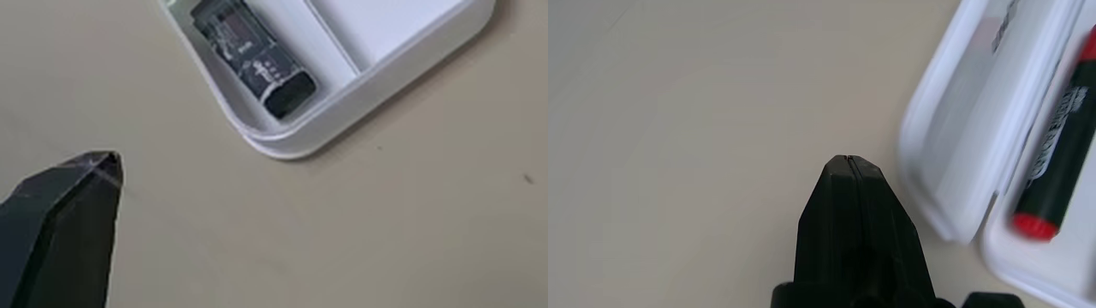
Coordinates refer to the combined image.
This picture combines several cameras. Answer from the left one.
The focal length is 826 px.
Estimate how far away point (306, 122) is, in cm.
22.7
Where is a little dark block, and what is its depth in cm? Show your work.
Position in the image: (252, 53)
Edge pixels: (231, 73), (274, 33)
Span in the image = sqrt((274 - 231)^2 + (73 - 33)^2) = 59 px
Physical span: about 1.7 cm
Depth = focal length * physical span / span in the image = 826 * 1.7 / 59 = 23.8 cm
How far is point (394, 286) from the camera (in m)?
0.21
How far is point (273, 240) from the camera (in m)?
0.23
